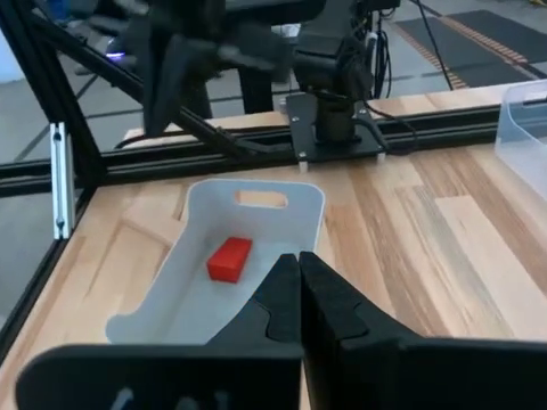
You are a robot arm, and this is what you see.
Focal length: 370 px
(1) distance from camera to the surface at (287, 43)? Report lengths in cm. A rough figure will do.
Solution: 27
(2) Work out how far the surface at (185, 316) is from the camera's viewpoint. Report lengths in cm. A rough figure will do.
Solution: 35
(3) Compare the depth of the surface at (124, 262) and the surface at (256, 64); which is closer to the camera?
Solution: surface at (256, 64)
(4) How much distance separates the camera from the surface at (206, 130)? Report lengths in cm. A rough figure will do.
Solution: 50
